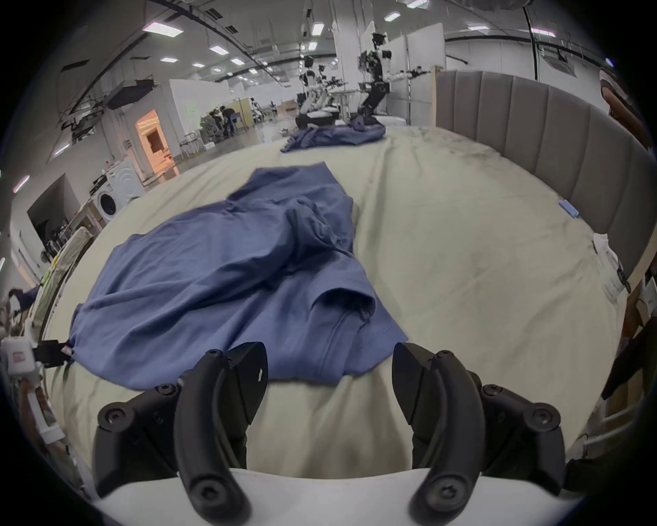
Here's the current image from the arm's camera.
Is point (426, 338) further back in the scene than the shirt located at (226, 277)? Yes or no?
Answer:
no
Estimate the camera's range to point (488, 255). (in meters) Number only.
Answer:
0.180
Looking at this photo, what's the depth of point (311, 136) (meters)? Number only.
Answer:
0.544
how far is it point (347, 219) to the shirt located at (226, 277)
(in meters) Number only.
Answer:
0.148
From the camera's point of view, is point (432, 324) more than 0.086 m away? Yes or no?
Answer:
yes
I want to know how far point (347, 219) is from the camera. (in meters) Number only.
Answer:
0.227
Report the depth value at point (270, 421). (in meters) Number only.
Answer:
0.103
